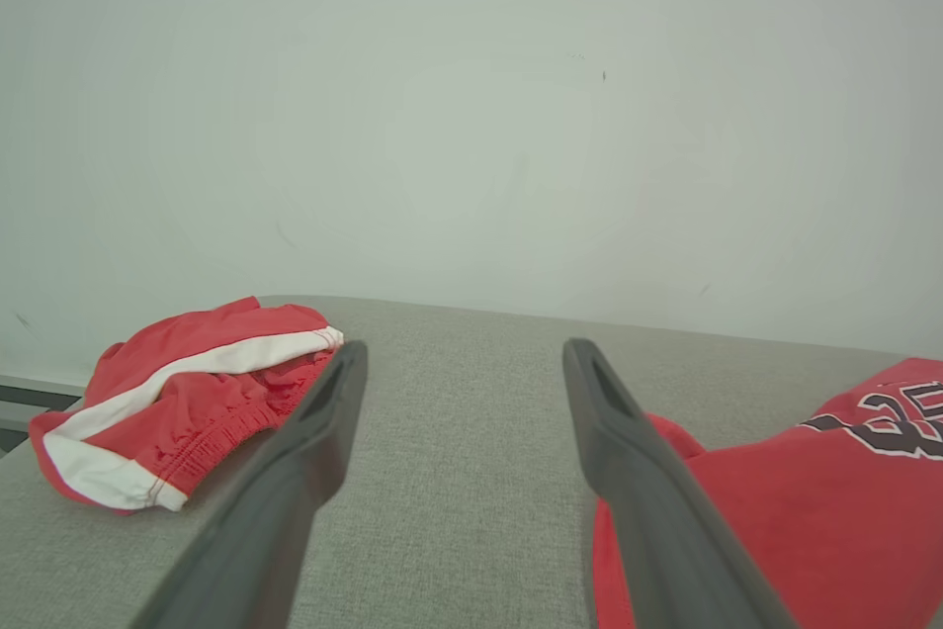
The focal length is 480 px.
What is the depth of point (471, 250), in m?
0.65
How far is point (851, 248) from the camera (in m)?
0.61
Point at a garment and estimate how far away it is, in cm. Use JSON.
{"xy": [202, 383], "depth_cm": 28.1}
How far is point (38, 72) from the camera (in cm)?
59.4
